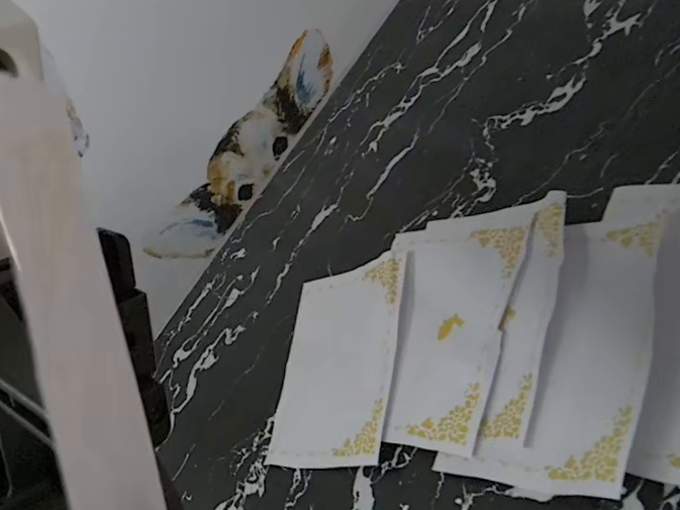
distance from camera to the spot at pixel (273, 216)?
68 cm, roughly.

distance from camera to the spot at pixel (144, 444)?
11 cm, roughly.

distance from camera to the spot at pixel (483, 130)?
55 cm, roughly.

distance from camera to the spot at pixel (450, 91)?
60 cm, roughly.

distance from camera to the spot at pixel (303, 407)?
52 cm, roughly.

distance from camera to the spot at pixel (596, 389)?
39 cm, roughly.

